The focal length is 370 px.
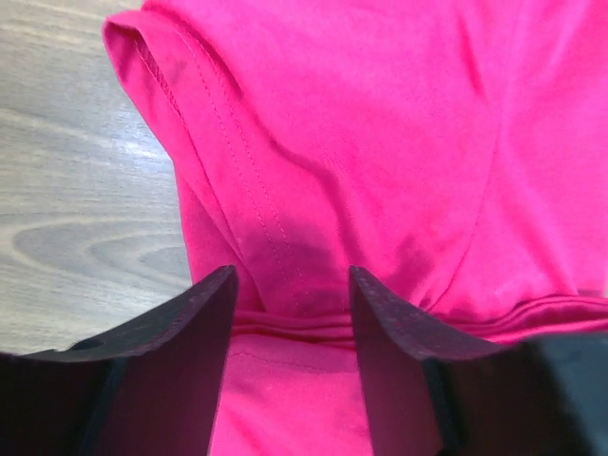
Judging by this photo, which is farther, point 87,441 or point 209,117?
point 209,117

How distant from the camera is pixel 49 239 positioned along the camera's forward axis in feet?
0.56

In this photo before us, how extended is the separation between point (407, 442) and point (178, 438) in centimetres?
5.9

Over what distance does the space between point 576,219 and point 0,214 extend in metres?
0.27

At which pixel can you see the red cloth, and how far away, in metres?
(380, 142), 0.162 metres

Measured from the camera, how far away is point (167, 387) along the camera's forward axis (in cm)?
9.0

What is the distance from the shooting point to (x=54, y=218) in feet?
0.55

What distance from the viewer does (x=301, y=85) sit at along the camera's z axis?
15.5 cm

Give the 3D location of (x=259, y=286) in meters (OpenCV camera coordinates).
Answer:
(-0.021, 0.024, 0.170)

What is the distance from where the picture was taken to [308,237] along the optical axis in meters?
0.17

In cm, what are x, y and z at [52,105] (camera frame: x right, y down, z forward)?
(-11.0, -5.5, 15.9)

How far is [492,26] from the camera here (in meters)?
0.16

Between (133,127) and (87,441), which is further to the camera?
(133,127)

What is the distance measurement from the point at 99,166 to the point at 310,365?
0.437 feet

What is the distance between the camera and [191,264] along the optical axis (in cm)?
17.3

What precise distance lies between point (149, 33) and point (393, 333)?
0.476 feet

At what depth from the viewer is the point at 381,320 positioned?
0.338 feet
